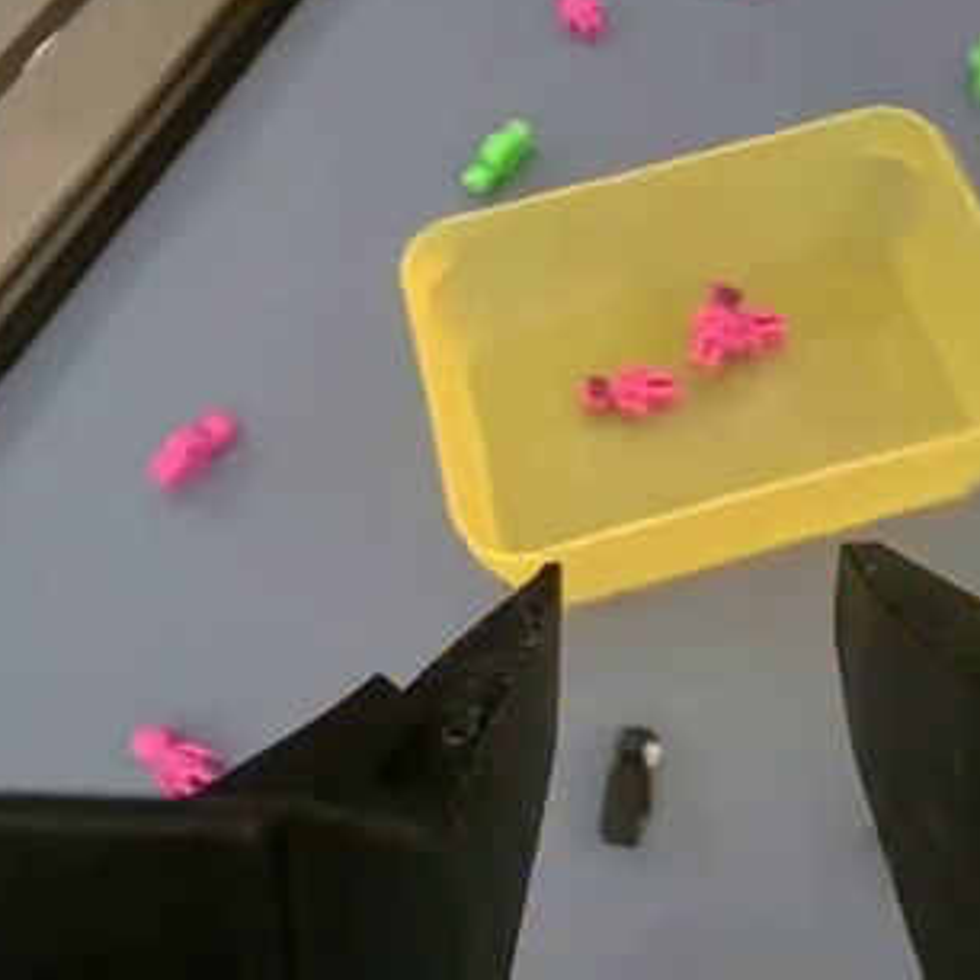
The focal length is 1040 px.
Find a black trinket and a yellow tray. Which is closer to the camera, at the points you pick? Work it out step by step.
Black trinket: at (635, 776), depth ≈ 31.0 cm
Yellow tray: at (731, 357), depth ≈ 38.5 cm
Comparison: 31.0 < 38.5
Closer: black trinket
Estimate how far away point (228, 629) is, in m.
0.36
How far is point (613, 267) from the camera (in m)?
0.38
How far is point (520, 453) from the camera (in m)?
0.38
